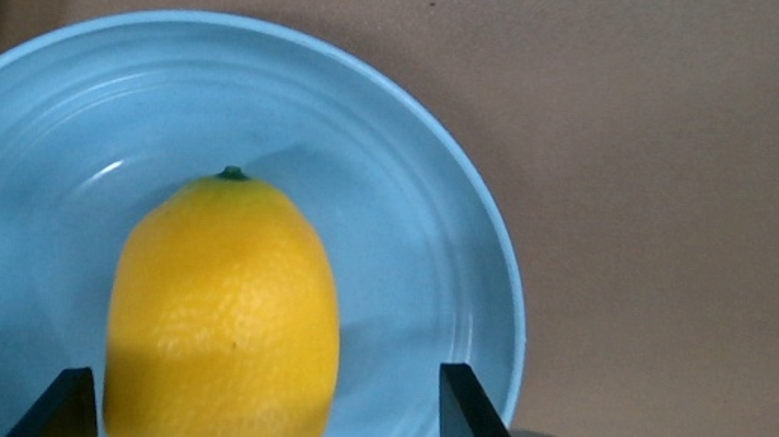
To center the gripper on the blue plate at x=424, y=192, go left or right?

From what I can see, right.

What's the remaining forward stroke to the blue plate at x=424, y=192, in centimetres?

1.1 cm or so.

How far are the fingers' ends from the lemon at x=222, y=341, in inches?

I'd put it at 1.4 in.

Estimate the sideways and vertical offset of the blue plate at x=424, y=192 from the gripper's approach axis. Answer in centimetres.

It's 4.5 cm right and 5.0 cm up in the gripper's frame.

